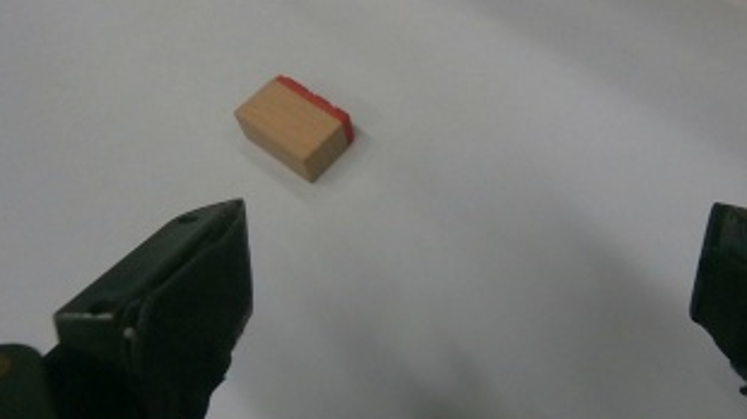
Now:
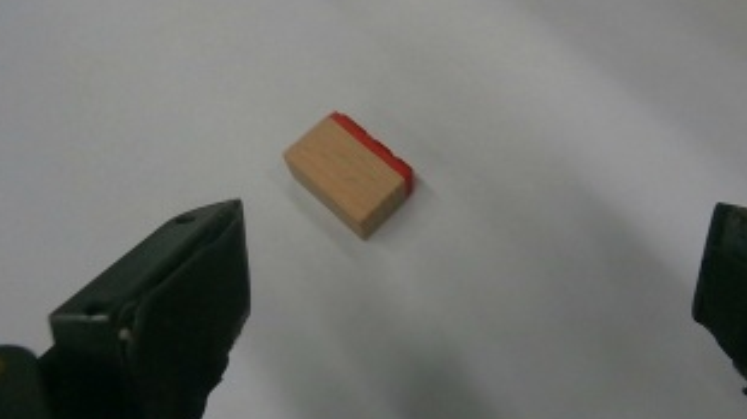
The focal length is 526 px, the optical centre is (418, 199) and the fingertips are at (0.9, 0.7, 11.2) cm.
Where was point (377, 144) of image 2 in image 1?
[318, 98]
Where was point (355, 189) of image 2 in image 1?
[298, 134]
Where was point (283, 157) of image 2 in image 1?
[234, 115]
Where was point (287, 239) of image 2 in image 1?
[242, 188]
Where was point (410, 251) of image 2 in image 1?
[357, 191]
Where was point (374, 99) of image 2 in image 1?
[316, 68]
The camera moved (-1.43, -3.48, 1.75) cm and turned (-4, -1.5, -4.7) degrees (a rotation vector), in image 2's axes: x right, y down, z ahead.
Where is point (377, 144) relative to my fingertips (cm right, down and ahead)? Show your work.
Match in image 1: (318, 98)
Lens distortion: small
Corrected for the turn = (318, 98) rotated by (4, 1.5, 4.7) degrees = (341, 52)
Parallax in y = 52 − 144 = -92 px
Pixels from centre = 52 − 199 = -147 px
Depth = (focal length × move down − pixels from centre × move ahead) / parallax = (526 × (-3.48) − (-147) × 1.75) / (-92) = (-1830.48 − (-257.25)) / (-92) = -1573.23 / (-92) = 17.1 cm
Right of the camera = (x − centre x) × depth / focal length = (377 − 418) × 17.1 / 526 = -1.3 cm
Down from the camera = (y − centre y) × depth / focal length = (144 − 199) × 17.1 / 526 = -1.8 cm
Offset = (right, down, depth) − fingertips = (-1.3, -1.8, 17.1) − (0.9, 0.7, 11.2) = (-2.2, -2.5, 5.9) cm
Would closing now pinch that exact spot? no
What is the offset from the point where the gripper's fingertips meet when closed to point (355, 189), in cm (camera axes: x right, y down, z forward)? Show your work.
Match in image 1: (298, 134)
Lens distortion: small
Corrected for the turn = (298, 134) rotated by (4, 1.5, 4.7) degrees = (318, 88)
Parallax in y = 88 − 189 = -101 px
Pixels from centre = 88 − 199 = -111 px
Depth = (focal length × move down − pixels from centre × move ahead) / parallax = (526 × (-3.48) − (-111) × 1.75) / (-101) = (-1830.48 − (-194.25)) / (-101) = -1636.23 / (-101) = 16.2 cm
Right of the camera = (x − centre x) × depth / focal length = (355 − 418) × 16.2 / 526 = -1.9 cm
Down from the camera = (y − centre y) × depth / focal length = (189 − 199) × 16.2 / 526 = -0.3 cm
Offset = (right, down, depth) − fingertips = (-1.9, -0.3, 16.2) − (0.9, 0.7, 11.2) = (-2.8, -1.0, 5.0) cm
Would closing now pinch that exact spot? no
